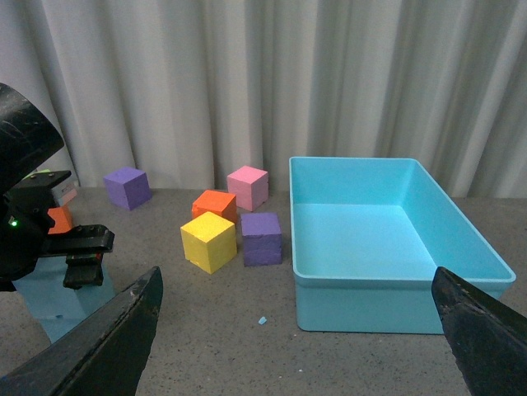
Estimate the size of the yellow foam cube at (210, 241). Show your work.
True size ≈ 8.2 cm
Opposite edges: (195, 218), (224, 263)
Apparent size = √((224 - 195)² + (263 - 218)²) = 54 px
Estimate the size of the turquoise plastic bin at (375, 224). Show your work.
True size ≈ 27.8 cm
Opposite edges: (293, 244), (491, 247)
Apparent size = √((491 - 293)² + (247 - 244)²) = 198 px
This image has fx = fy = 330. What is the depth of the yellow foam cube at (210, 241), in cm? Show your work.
Distance from the camera = focal length · true size / apparent size = 330 · 8.2 / 54 = 50.1 cm
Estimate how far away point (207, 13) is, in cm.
59.0
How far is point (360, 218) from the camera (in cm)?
62.2
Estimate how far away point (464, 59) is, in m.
0.606
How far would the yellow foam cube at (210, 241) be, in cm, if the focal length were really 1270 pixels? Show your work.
Distance from the camera = focal length · true size / apparent size = 1270 · 8.2 / 54 = 192.9 cm
